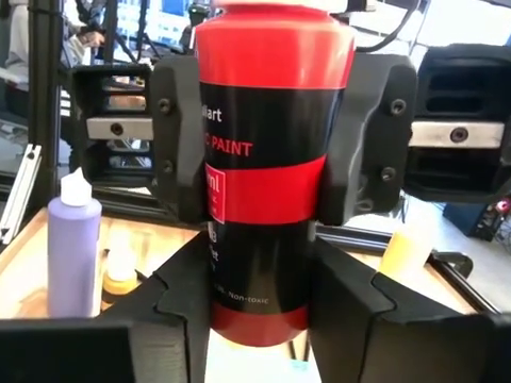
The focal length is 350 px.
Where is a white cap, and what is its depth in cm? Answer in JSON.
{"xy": [77, 189], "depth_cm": 32.7}
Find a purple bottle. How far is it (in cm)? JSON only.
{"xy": [75, 211], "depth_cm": 32.7}
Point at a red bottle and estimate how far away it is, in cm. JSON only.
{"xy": [274, 47], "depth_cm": 6.4}
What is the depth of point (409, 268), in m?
0.455
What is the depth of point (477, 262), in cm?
264.5
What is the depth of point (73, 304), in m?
0.368
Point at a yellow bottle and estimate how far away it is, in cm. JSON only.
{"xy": [119, 280], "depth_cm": 34.2}
